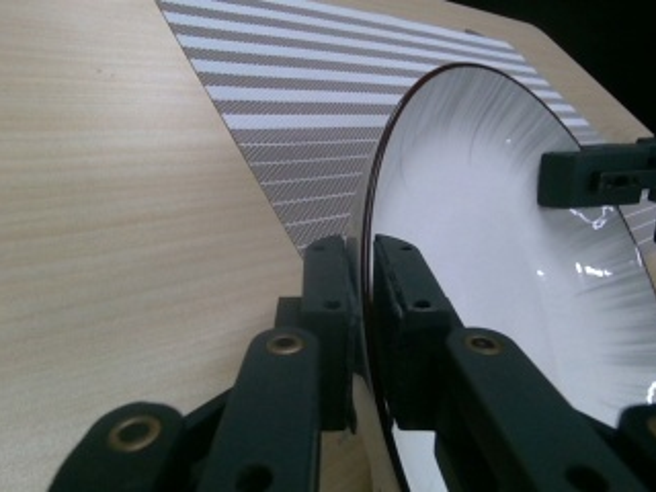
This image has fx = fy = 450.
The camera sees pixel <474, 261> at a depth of 188 mm.
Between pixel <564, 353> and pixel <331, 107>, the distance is 190 mm.
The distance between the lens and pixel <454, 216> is 182 mm.
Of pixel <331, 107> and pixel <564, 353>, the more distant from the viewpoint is pixel <331, 107>.
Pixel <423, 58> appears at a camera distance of 401 mm.
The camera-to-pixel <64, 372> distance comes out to 130 mm.
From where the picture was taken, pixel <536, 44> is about 622 mm away.
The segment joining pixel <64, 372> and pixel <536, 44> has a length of 692 mm.
